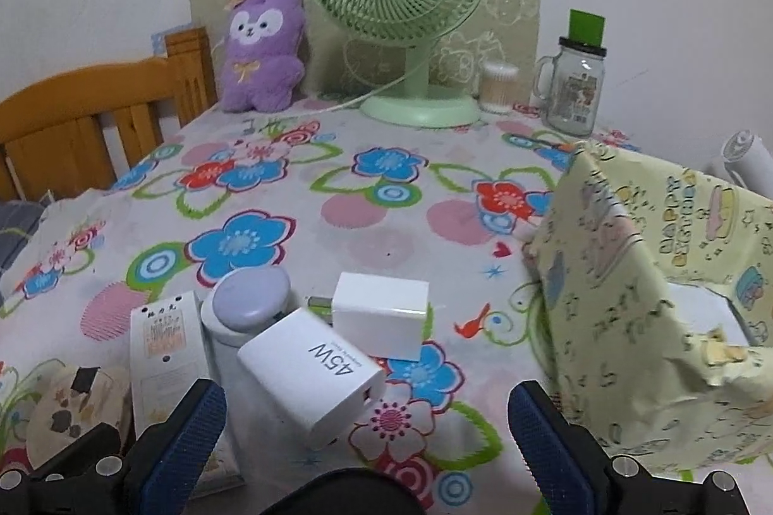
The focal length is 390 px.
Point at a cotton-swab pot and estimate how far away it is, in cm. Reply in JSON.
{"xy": [499, 86], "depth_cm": 50.5}
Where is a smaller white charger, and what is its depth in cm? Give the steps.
Pixel: (382, 314)
Edges: (332, 311), (424, 322)
Span in the image = sqrt((424 - 332)**2 + (322 - 311)**2) = 93 px
Real span ~ 4.4 cm
Depth = focal length * real span / span in the image = 390 * 4.4 / 93 = 18.5 cm
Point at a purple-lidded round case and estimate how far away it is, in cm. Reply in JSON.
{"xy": [249, 301], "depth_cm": 19.7}
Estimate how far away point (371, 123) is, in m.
0.479
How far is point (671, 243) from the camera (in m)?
0.208
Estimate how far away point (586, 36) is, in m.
0.385
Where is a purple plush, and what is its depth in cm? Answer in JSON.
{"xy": [262, 48], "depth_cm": 47.9}
